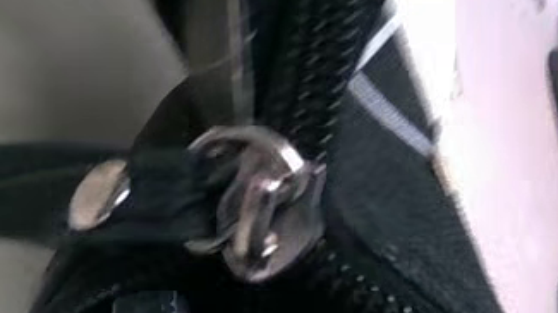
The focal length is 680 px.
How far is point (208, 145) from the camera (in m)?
0.066
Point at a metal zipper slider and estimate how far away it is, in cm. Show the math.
Location: (270, 205)
Edges: (254, 281), (257, 126)
Size in the image = √((257 − 254)² + (281 − 126)²) = 155 px
Real size ≈ 1.5 cm
Distance from the camera = focal length × real size ÷ size in the image = 680 × 1.5 ÷ 155 = 6.6 cm
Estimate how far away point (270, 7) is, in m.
0.068
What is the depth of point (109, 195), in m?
0.065
